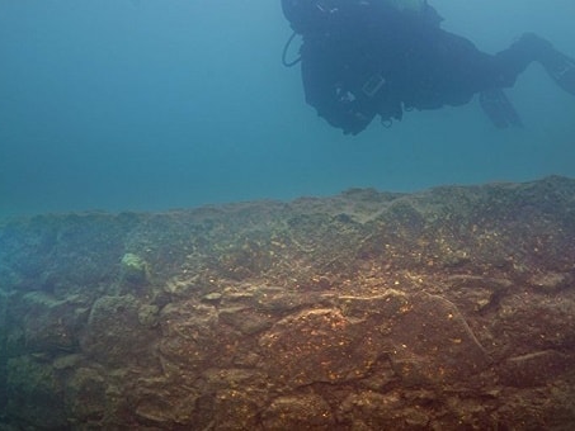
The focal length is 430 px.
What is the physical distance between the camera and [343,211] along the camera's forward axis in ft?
10.4

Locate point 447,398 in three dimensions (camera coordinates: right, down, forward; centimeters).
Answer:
(99, 113, 260)

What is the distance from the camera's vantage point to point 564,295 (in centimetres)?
265

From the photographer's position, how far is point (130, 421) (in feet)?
10.2

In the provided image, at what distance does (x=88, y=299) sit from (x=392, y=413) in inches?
93.8

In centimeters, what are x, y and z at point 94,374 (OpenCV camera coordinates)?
(-138, 115, 323)

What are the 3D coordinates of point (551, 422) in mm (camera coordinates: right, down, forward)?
(1612, 1267, 2537)

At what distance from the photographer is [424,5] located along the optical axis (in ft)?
17.8

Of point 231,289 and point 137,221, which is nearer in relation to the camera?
point 231,289

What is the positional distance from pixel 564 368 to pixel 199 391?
232 centimetres

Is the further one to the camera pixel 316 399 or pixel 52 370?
pixel 52 370

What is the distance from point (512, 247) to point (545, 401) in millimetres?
956

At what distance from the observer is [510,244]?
109 inches

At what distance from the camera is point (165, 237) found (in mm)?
3392

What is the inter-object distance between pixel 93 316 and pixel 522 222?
3118 millimetres

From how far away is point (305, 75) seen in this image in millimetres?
5259

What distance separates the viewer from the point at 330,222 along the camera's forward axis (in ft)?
10.0

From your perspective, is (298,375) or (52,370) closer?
(298,375)

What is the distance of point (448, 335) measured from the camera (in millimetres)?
2604

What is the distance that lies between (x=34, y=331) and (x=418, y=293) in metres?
2.94

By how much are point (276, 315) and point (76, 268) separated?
1840mm
